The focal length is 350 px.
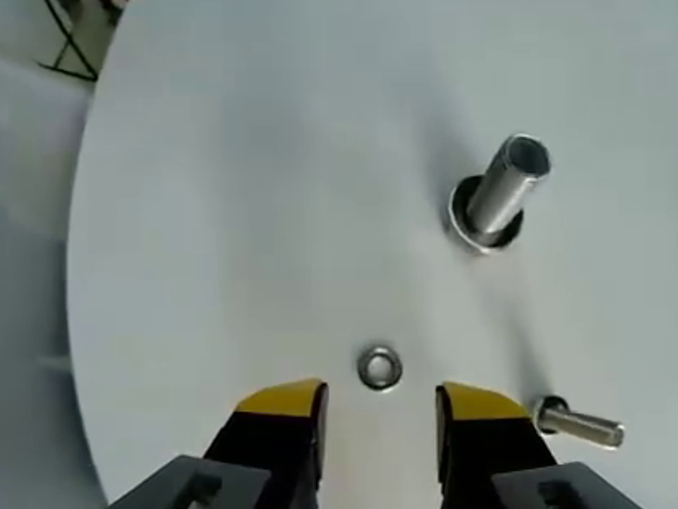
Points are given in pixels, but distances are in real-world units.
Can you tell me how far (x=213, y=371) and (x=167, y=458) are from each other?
0.193 ft

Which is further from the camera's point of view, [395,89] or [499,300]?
[395,89]

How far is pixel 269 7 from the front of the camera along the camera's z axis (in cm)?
22.2

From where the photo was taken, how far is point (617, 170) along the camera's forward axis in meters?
0.158

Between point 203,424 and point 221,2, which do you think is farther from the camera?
point 221,2

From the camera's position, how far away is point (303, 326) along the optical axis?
154mm

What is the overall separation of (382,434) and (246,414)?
76 mm

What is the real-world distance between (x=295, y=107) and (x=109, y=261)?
0.468 feet

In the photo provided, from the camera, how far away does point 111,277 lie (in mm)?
172

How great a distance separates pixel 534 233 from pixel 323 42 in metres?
0.177

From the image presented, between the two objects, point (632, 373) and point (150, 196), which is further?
point (150, 196)

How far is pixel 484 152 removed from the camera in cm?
16.9

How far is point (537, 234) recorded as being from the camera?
154 millimetres

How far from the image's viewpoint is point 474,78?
183 millimetres

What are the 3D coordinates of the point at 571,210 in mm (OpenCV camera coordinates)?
(123, -22, 155)

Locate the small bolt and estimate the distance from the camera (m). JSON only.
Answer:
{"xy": [578, 419], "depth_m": 0.099}

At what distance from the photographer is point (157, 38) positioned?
0.758 feet

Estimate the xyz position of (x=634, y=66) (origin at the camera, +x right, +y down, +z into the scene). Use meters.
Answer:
(0.242, -0.153, 0.179)
